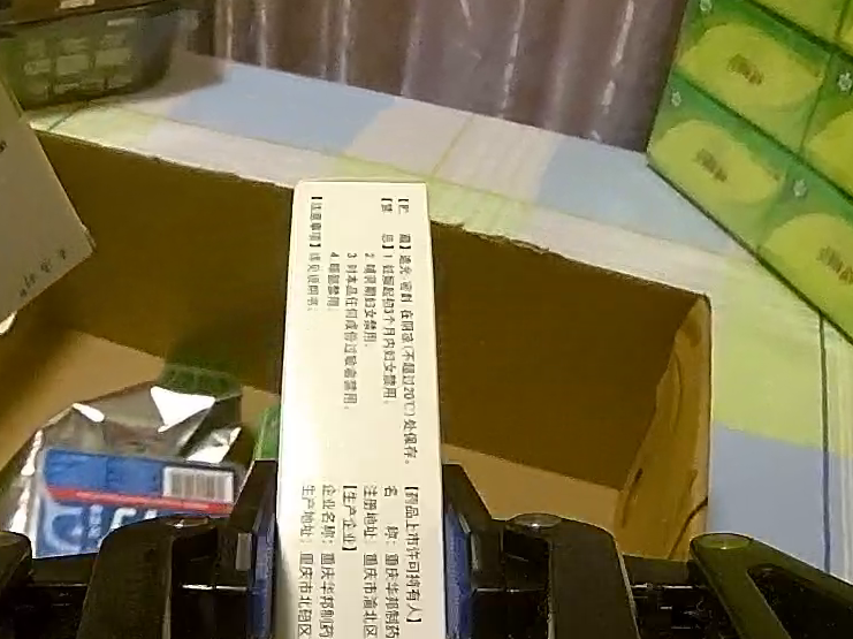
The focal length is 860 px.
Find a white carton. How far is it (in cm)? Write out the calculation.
Pixel: (360, 570)
Edges: (279, 452), (440, 452)
Size in pixels = 440 - 279 = 161 px
Actual size ~ 2.3 cm
Distance from the camera = focal length * actual size / size in pixels = 860 * 2.3 / 161 = 12.3 cm
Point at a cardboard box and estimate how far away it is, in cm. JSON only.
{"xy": [738, 51], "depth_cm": 54.4}
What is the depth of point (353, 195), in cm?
14.9
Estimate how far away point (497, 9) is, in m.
1.501
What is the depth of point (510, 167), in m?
0.639
